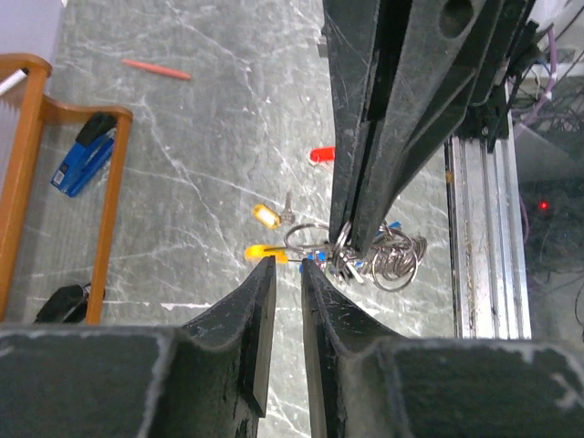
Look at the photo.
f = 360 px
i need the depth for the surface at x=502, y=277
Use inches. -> Roughly 19.6 inches
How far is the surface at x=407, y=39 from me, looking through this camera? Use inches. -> Roughly 3.9 inches
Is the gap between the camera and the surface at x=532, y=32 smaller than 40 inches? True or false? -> True
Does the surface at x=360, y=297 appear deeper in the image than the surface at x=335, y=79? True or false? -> True
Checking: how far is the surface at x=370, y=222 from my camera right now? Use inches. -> Roughly 4.9 inches
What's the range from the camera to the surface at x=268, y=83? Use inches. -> Roughly 24.0 inches
